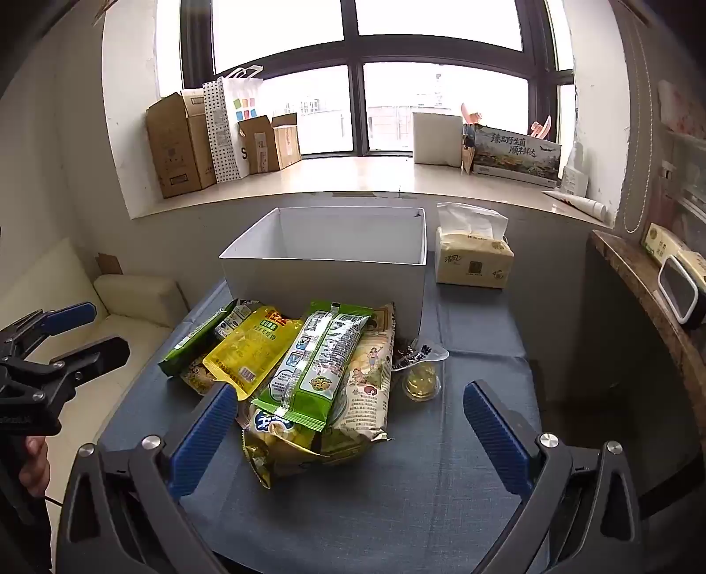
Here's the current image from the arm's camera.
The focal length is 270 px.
<question>How much distance separates the camera from the tissue pack seen at [475, 261] in m?</question>
<answer>0.424</answer>
<question>Distance of the chip bag seen at [283, 446] from the lens in m?</question>
<answer>0.196</answer>
<question>I need the actual distance from the chip bag seen at [283, 446] to the small jelly cup seen at [422, 380], not the on-screen one. In m, please.</question>
<answer>0.175</answer>
<question>How far is the small jelly cup seen at [422, 380] from me, looking through this camera in m?</question>
<answer>0.298</answer>
<question>What is the Euclidean distance between pixel [221, 331] and pixel [393, 417] in m?</question>
<answer>0.240</answer>
<question>In terms of depth, which comes first from the camera: pixel [221, 331] or pixel [378, 346]?</question>
<answer>pixel [378, 346]</answer>
<question>camera distance: pixel [575, 235] less than pixel [379, 387]? Write 1 for yes and 0 for no.</question>
<answer>0</answer>
<question>I need to know which of pixel [410, 461] and pixel [220, 333] is farther from the camera.</question>
<answer>pixel [220, 333]</answer>
